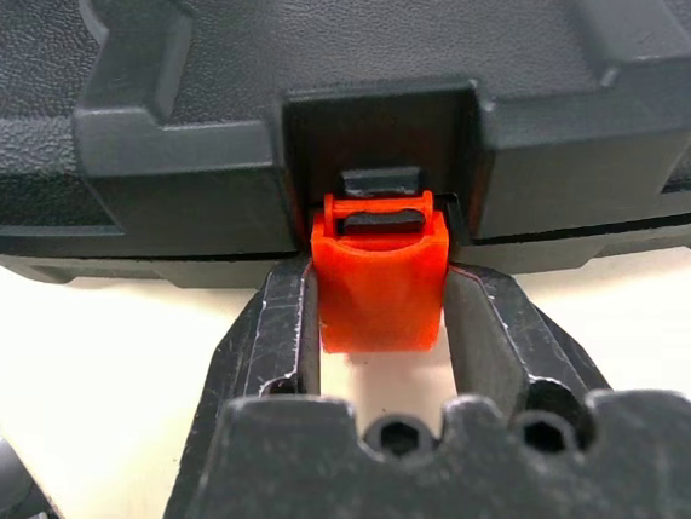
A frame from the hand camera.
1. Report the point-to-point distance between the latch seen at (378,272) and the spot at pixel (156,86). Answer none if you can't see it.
54 mm
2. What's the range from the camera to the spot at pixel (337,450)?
52 mm
